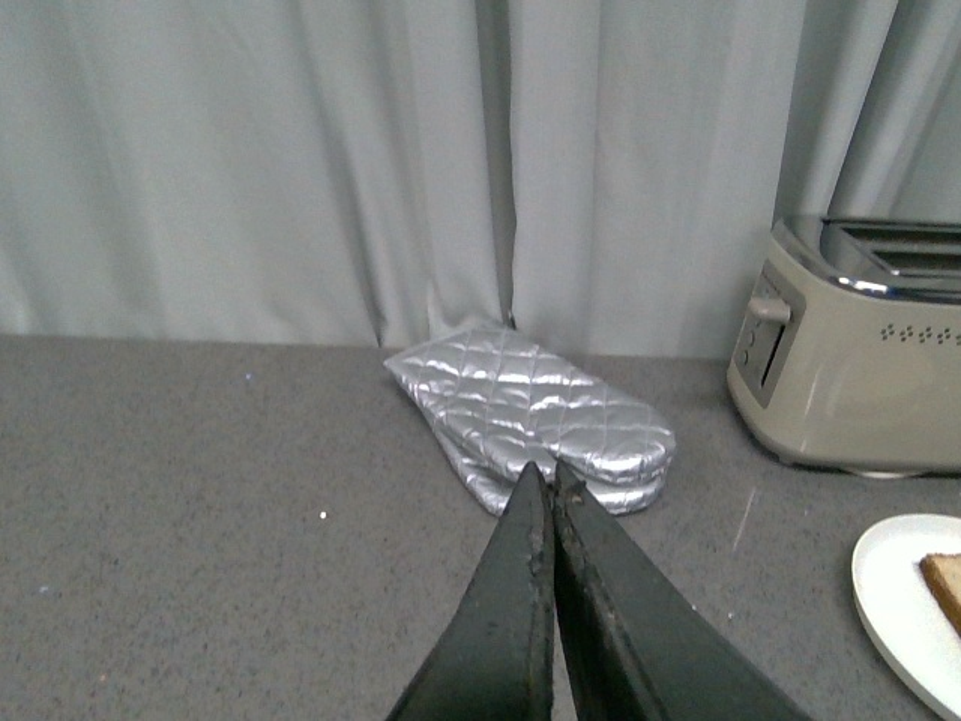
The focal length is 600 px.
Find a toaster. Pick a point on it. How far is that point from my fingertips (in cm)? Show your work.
Where the fingertips would meet: pixel (540, 478), depth ≈ 10.2 cm
Toaster: pixel (846, 364), depth ≈ 46.7 cm
Ahead = object depth - fingertip depth = 46.7 - 10.2 = 36.5 cm
Right of the fingertips ≈ 27.7 cm
Down from the fingertips ≈ -2.2 cm
Straight-line distance = √(ahead² + right² + down²) = √(36.5² + 27.7² + (-2.2)²) = 45.9 cm
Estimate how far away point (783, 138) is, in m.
0.551
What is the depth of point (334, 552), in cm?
44.4
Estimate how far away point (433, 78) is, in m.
0.522
